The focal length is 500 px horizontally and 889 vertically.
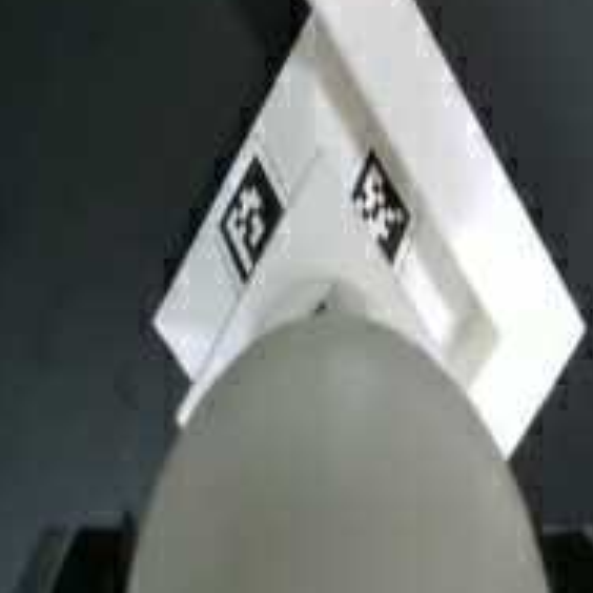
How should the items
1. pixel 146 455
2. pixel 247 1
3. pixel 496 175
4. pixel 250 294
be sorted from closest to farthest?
pixel 250 294
pixel 496 175
pixel 247 1
pixel 146 455

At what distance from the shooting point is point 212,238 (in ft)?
0.59

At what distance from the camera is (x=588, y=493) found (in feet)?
0.67

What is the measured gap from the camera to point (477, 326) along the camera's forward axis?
177 mm

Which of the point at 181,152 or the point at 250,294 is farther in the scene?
the point at 181,152

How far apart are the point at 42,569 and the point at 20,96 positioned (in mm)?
134

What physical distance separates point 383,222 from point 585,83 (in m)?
0.08

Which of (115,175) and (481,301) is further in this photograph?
(115,175)

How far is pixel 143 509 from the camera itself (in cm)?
20.6

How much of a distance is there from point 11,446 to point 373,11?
6.64 inches

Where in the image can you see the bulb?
(332, 477)

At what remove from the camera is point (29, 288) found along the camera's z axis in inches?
7.57

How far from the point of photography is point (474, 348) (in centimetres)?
17.4

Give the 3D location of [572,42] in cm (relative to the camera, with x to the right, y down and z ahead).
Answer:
(9.9, -5.1, 18.0)

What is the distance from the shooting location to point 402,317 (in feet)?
0.43

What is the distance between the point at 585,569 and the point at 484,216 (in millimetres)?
87

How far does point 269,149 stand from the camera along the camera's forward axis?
17.1cm

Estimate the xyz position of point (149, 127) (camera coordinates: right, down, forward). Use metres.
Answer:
(-0.054, -0.035, 0.184)
